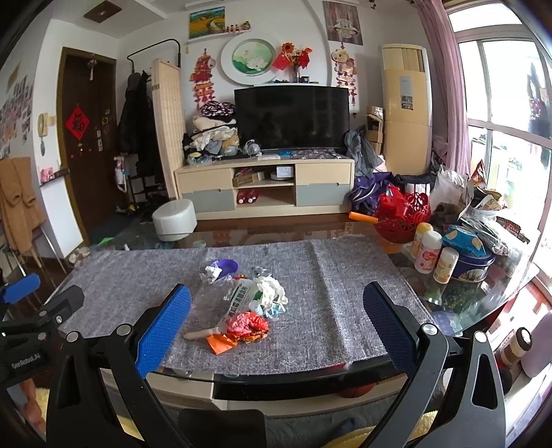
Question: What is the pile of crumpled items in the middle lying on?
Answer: It is lying on a grey cloth spread over a table.

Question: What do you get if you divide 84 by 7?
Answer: 12

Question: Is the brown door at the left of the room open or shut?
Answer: The brown door looks shut.

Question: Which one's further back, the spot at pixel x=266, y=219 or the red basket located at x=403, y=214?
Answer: spot at pixel x=266, y=219

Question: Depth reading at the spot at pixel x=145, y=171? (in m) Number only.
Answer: 1.89

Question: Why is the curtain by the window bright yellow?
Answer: The curtain by the window is actually a pinkish purple, not yellow.

